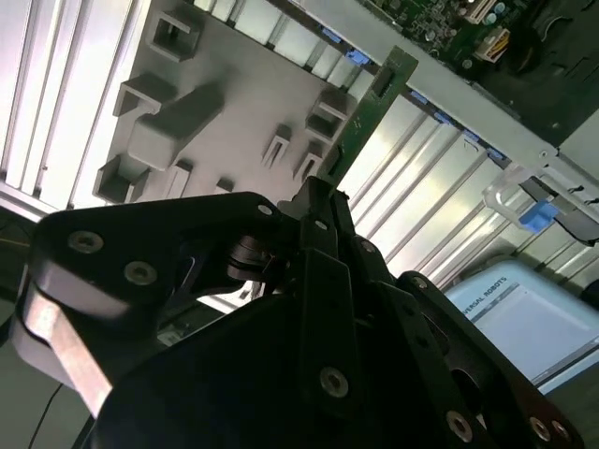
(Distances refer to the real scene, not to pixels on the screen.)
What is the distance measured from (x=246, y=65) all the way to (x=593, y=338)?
518mm

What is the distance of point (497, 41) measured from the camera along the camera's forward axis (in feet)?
0.939

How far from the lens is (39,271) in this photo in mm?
69

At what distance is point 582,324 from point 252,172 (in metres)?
0.433

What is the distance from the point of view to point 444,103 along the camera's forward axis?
19.1cm

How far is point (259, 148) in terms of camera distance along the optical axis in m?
0.379

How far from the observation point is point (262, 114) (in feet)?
1.189

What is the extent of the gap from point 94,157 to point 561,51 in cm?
43.4

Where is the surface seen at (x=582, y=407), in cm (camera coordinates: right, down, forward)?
(145.4, 95.0, 187.6)

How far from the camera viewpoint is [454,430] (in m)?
0.064

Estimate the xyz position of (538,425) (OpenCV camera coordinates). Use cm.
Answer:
(5.3, 4.5, 8.1)

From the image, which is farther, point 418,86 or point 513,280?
point 513,280

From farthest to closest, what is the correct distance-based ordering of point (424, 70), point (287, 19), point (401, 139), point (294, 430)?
point (401, 139)
point (287, 19)
point (424, 70)
point (294, 430)

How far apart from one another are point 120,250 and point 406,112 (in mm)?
337

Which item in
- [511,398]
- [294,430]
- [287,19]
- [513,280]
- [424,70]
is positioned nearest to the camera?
[294,430]

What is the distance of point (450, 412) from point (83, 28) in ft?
1.358

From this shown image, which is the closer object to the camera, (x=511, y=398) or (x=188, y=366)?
(x=188, y=366)

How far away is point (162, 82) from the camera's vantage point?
34.8 centimetres

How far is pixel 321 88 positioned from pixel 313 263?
11.30 inches

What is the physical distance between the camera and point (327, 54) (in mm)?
338

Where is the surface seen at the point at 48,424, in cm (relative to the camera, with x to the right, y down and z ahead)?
(-101.1, 82.0, 148.3)

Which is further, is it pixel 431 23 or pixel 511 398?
pixel 431 23

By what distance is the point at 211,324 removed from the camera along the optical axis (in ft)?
0.244
